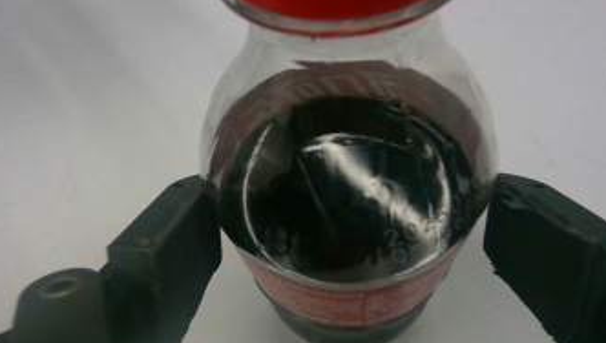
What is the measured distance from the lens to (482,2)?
0.837 ft

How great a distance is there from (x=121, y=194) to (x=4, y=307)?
0.220 feet

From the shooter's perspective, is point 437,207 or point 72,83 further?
point 72,83

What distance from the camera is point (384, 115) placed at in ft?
0.223

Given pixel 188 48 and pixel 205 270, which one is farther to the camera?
pixel 188 48

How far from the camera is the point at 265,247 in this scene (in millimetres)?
75

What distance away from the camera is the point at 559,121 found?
0.197 m

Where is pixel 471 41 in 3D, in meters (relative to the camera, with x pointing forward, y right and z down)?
(0.236, 0.102, -0.079)

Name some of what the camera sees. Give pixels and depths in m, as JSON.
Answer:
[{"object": "bottle", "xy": [351, 181], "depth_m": 0.069}]

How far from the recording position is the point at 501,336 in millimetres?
147

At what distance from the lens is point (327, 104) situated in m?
0.069

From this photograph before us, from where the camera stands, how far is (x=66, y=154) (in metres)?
0.221

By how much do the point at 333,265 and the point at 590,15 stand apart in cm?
26.4

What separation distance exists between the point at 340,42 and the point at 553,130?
178 millimetres

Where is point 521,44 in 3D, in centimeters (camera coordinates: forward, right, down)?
(23.0, 12.9, -7.5)

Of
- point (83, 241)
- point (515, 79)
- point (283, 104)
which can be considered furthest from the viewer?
point (515, 79)

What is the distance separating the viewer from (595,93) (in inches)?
8.02

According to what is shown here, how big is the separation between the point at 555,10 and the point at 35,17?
36.0 cm
